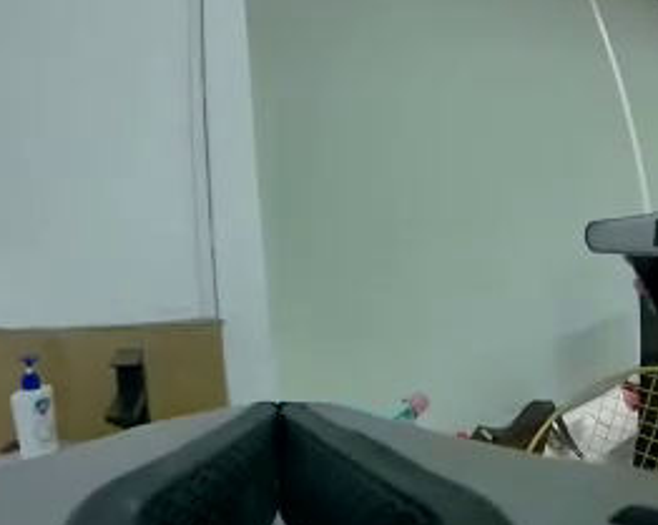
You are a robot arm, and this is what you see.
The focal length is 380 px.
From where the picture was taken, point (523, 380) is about 121.4 cm away.
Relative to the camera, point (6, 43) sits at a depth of 55.3 cm.
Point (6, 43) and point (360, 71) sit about 92.3 cm from each other.
